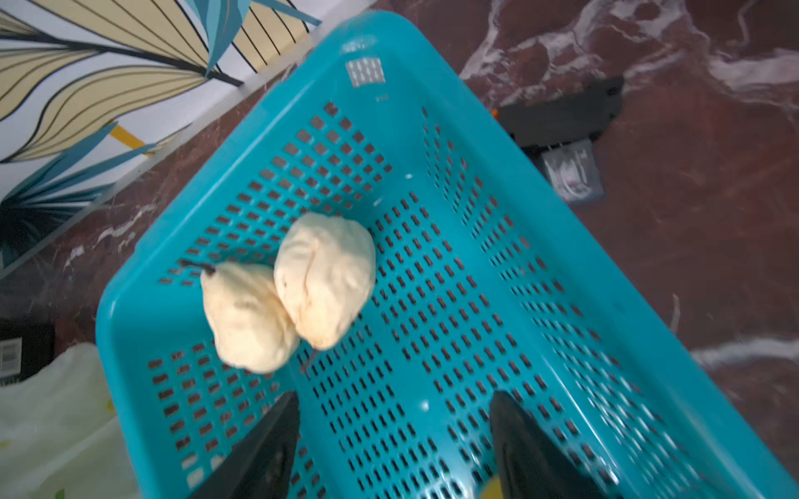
**Question:** How far from the camera would you say the teal basket at pixel (503, 304) is? Reply in plain English.
**Answer:** 196mm, roughly.

**Question:** How far do I need to slide sideways to line up with the teal basket at pixel (503, 304)? Reply in plain English.
**Answer:** That's 76mm to the right.

